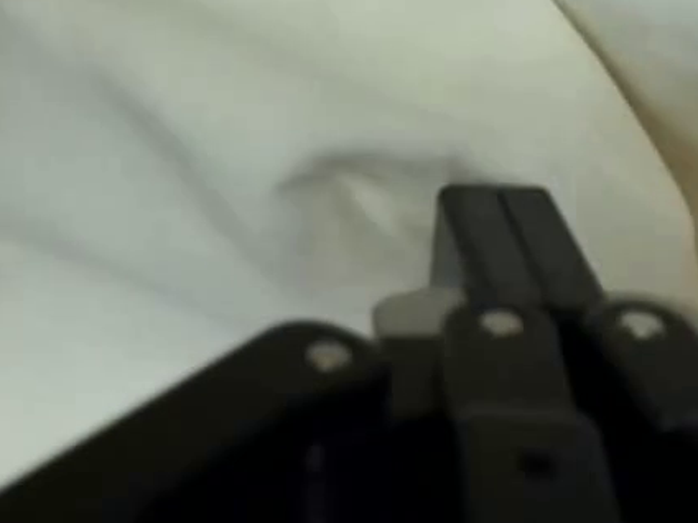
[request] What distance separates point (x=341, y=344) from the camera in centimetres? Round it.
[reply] 12 cm
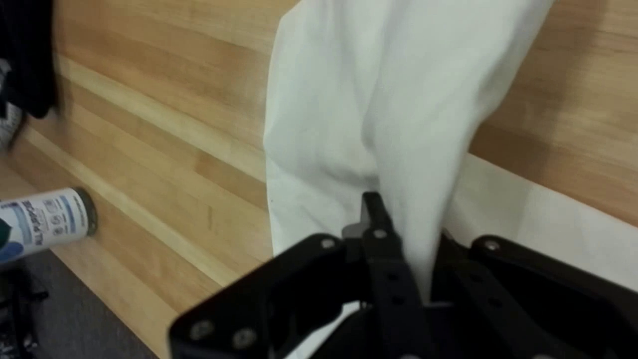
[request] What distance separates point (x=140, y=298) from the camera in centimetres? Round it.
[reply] 48 cm
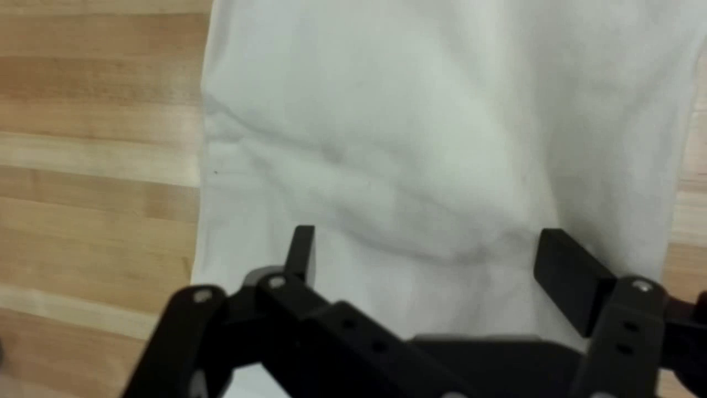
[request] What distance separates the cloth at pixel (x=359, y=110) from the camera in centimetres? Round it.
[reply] 20 cm
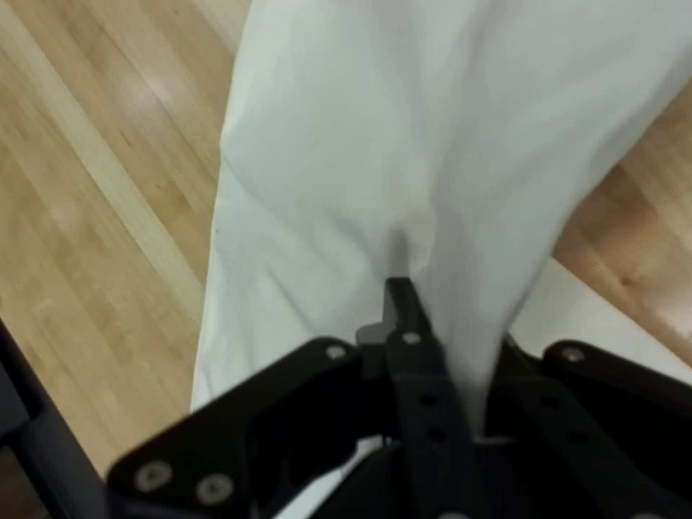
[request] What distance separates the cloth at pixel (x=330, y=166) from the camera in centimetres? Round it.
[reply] 21 cm
